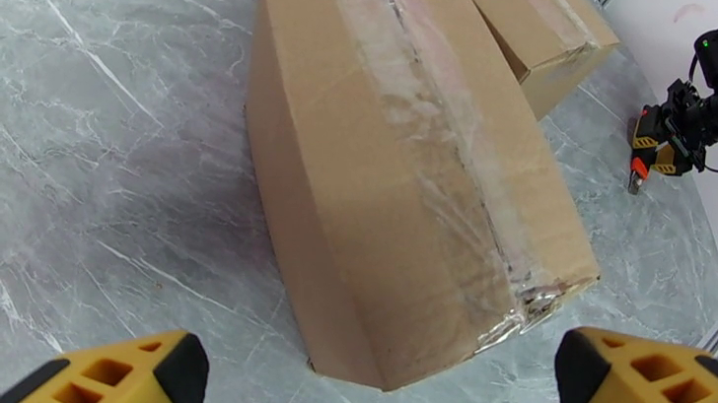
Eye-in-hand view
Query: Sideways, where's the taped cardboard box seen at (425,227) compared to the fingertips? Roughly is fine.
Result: 14 millimetres to the right
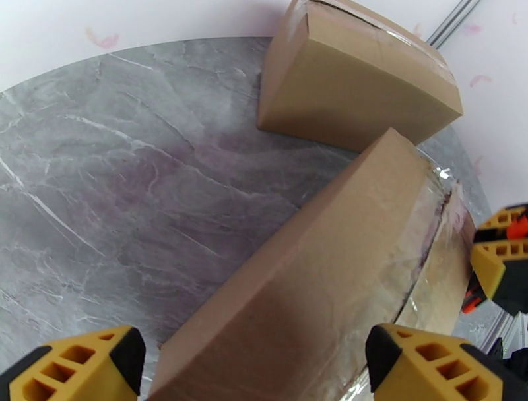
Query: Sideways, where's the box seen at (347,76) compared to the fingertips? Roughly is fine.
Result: 86 millimetres to the right
